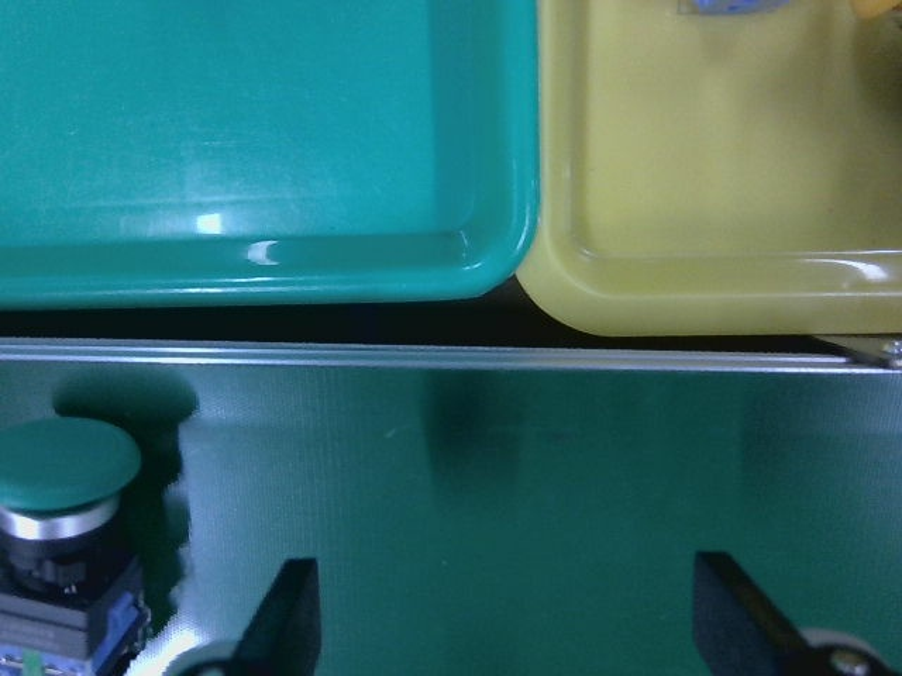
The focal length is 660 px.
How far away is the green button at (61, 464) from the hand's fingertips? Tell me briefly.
From the fingertips, the distance to the green button at (61, 464) comes to 5 inches.
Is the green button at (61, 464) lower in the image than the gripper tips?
No.
